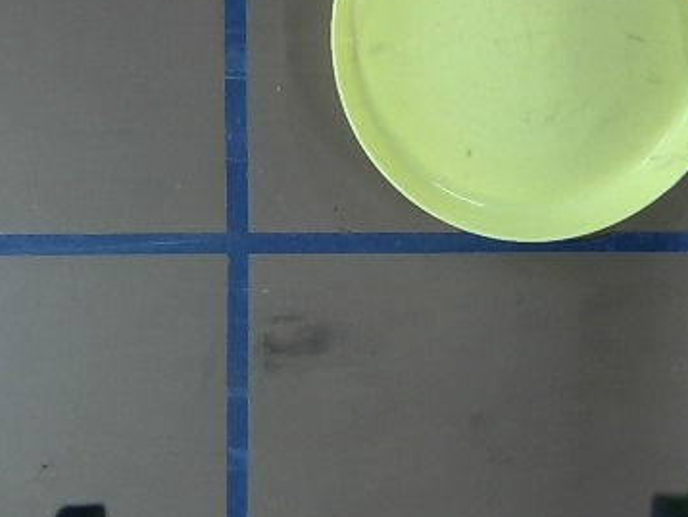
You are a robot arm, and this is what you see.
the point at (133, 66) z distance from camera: 0.39 meters
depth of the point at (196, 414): 0.43 meters
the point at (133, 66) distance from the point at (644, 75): 0.24 meters
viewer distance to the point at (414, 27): 0.40 meters
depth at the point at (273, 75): 0.40 meters
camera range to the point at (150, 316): 0.42 meters
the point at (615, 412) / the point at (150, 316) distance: 0.23 meters
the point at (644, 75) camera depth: 0.41 meters
